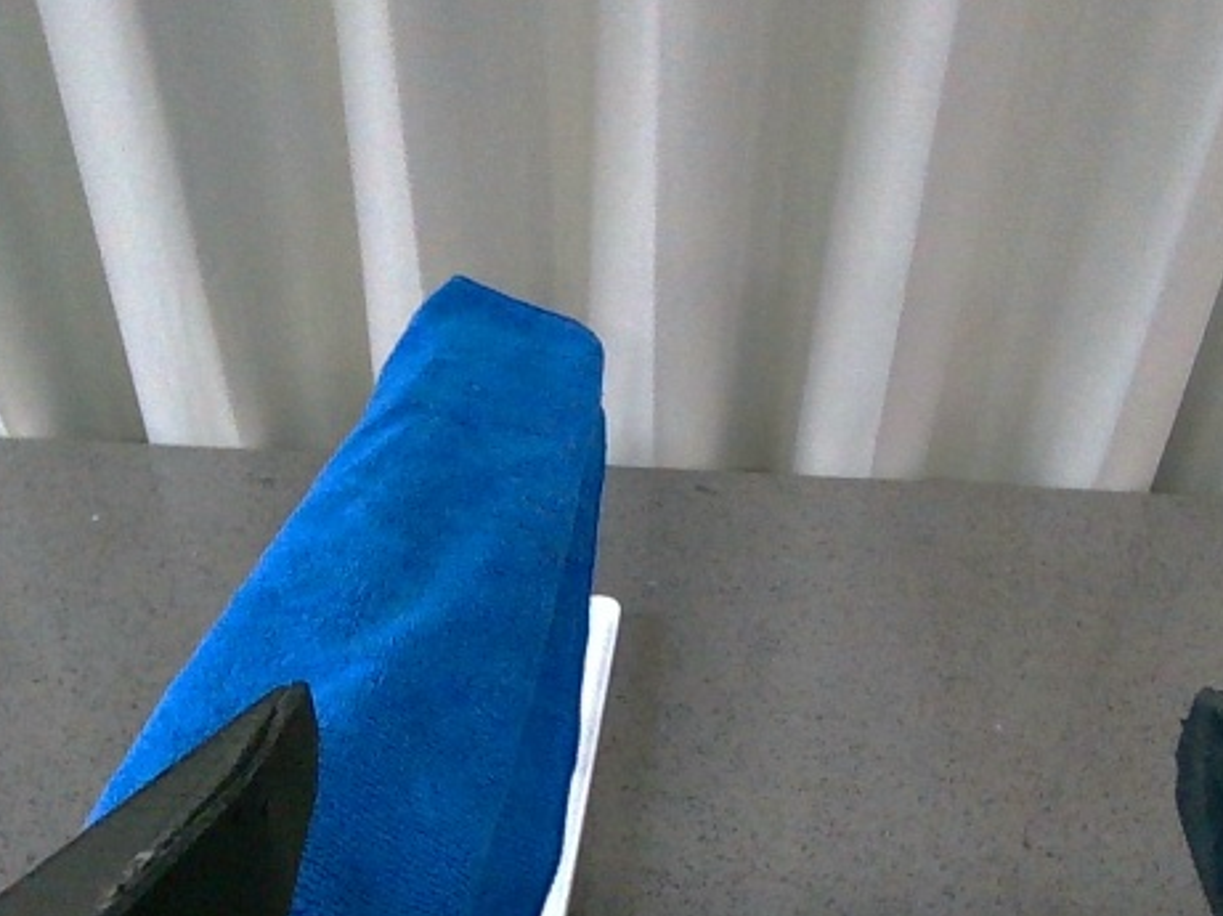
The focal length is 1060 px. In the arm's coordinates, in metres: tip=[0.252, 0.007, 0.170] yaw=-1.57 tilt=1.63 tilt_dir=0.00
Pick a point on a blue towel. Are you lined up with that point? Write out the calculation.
Blue towel: at (420, 590)
Going straight down, the gripper lands: below the picture
Error right in the picture ≈ -0.074 m
Error up in the picture ≈ 0.208 m
Picture right, in the arm's axes = (cos(yaw), sin(yaw)) = (cos(-1.57), sin(-1.57)) = (0.001, -1.000)
Picture up, in the arm's axes = (-sin(yaw), cos(yaw)) = (1.000, 0.001)
Move = error right * picture right + error up * picture up = -0.074 * (0.001, -1.000) + 0.208 * (1.000, 0.001) = (0.208, 0.074) m
Goal = tip + move = (0.252, 0.007) + (0.208, 0.074) = (0.460, 0.081) m
Length of the move = sqrt(0.208^2 + 0.074^2) = 0.221 m
Lined up (within 0.02 m)? 0.221 >= 0.02, so no
